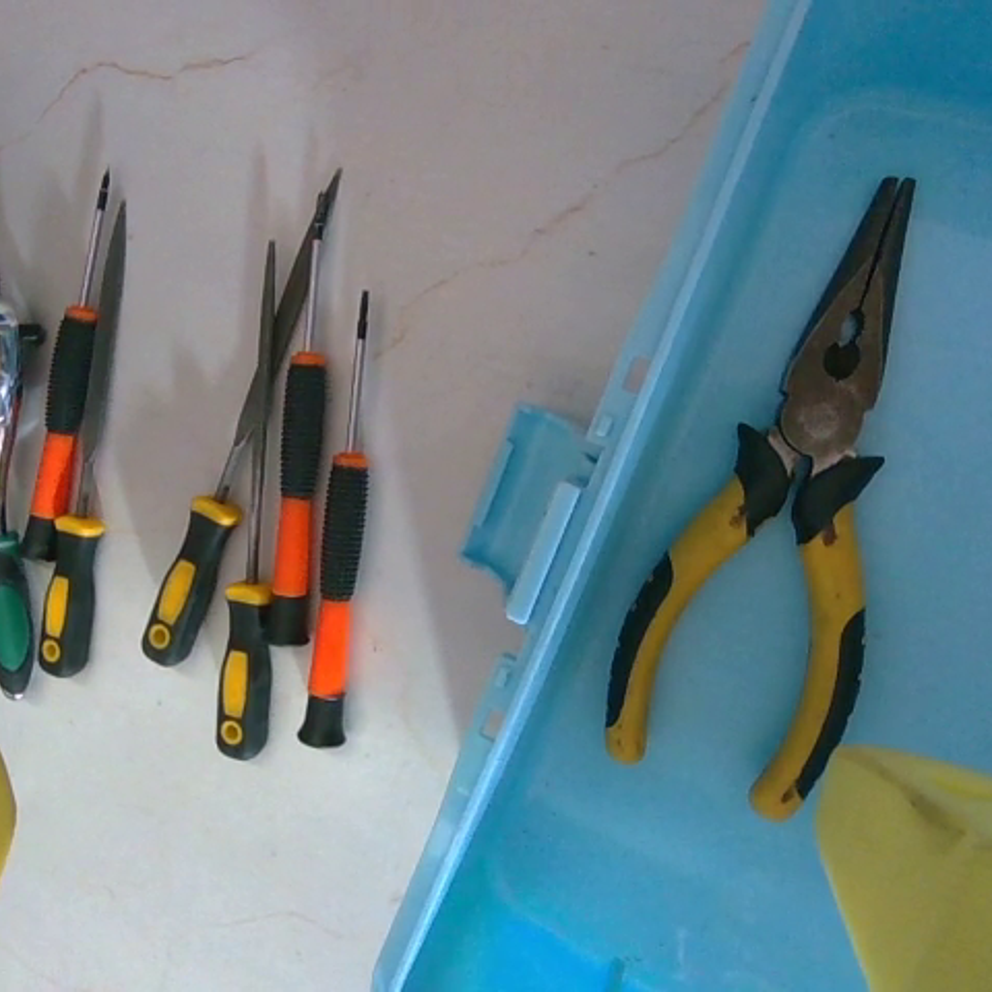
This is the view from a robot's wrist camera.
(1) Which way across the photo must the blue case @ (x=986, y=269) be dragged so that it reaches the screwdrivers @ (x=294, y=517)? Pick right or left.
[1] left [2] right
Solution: 1
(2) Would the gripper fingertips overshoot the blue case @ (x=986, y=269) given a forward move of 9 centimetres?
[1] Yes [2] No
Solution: 2
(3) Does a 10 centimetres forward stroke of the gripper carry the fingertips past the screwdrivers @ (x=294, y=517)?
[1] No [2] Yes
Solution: 1
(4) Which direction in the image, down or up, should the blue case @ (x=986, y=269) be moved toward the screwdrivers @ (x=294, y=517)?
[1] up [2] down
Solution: 2
